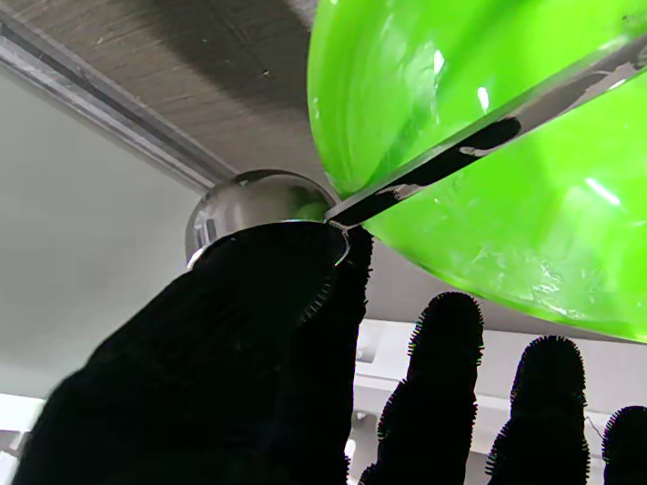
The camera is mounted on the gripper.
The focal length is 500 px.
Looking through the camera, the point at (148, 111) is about 20.2 centimeters away.
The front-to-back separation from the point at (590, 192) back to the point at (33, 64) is 6.5 centimeters.
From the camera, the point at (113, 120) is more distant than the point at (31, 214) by 5.7 centimeters.
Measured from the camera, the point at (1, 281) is 13.9 centimeters away.
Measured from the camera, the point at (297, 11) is 12.9 centimeters away.
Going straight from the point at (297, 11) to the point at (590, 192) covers 9.0 centimeters.
